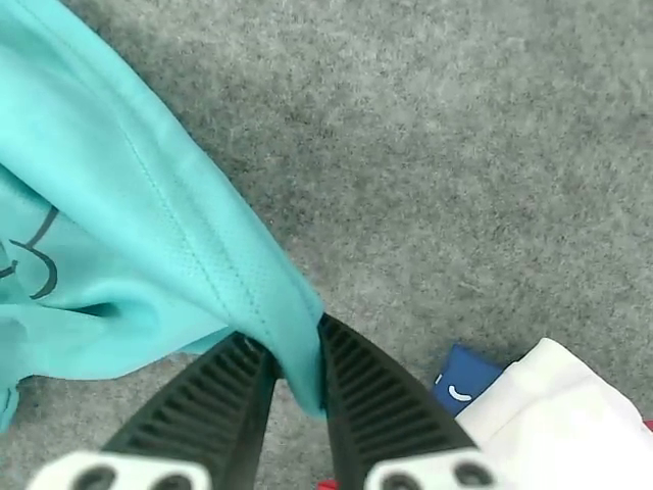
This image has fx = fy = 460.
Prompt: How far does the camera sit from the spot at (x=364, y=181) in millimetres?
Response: 214

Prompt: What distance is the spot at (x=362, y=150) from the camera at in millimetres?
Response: 211

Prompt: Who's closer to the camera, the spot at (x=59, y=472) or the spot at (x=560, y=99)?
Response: spot at (x=59, y=472)

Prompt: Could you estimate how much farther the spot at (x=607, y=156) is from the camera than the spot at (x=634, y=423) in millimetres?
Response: 39

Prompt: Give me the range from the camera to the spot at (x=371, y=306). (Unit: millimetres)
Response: 225

